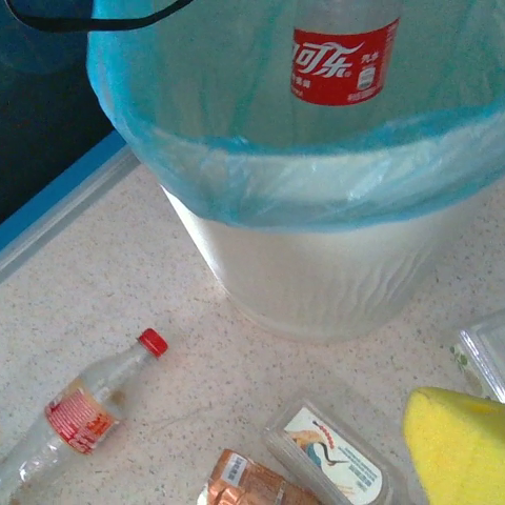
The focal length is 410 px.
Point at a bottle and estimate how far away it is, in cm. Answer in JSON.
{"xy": [72, 425], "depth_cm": 37.1}
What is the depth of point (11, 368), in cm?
48.0
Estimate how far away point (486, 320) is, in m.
0.33
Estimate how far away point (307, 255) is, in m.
0.22
